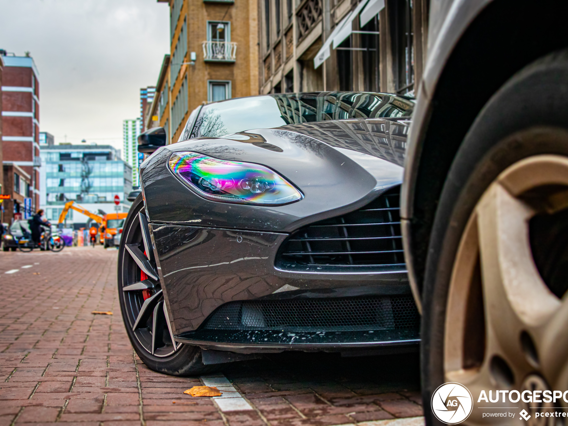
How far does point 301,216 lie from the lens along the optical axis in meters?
2.32

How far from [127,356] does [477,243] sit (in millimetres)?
2830

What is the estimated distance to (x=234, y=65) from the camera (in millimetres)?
34258

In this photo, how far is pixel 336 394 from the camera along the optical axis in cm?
251

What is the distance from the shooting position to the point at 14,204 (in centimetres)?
6400

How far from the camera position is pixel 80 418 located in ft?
7.18

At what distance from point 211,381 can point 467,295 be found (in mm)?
1828

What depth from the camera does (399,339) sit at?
88.6 inches

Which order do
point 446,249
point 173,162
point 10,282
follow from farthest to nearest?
1. point 10,282
2. point 173,162
3. point 446,249

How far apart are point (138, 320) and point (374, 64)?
1129cm

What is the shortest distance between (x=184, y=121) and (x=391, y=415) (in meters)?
34.4

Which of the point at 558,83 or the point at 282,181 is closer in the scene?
the point at 558,83

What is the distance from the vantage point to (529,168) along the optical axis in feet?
3.57

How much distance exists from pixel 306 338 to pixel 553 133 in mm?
1468

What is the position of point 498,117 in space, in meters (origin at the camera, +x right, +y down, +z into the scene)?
(0.43, -0.19, 1.20)

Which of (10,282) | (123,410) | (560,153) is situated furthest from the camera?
(10,282)

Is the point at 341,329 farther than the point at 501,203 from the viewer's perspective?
Yes

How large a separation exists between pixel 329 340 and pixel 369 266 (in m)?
0.32

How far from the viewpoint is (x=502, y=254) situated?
1.13 m

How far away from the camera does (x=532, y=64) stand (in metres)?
1.13

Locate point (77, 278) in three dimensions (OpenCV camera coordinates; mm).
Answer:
(-3735, 1178, 10671)

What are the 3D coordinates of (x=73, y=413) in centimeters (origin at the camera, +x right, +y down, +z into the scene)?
(-81, 77, 226)

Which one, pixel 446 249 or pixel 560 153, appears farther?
pixel 446 249
